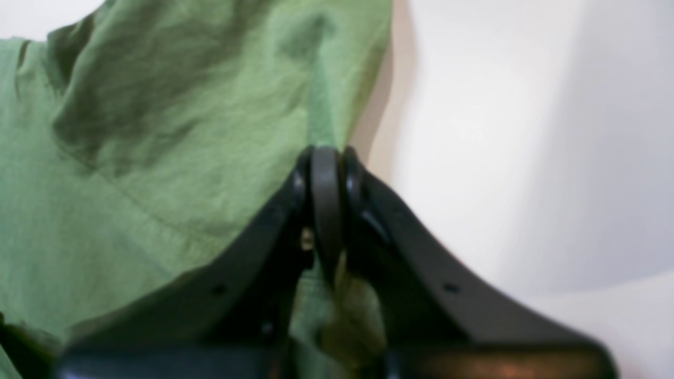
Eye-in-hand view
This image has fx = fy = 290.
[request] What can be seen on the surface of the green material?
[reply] It has soft wrinkles and raised folds, with a seam-like line running across it.
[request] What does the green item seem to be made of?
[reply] Soft fabric
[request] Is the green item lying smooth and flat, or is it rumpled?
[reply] Rumpled
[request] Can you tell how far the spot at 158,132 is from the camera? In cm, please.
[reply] 12.1 centimeters
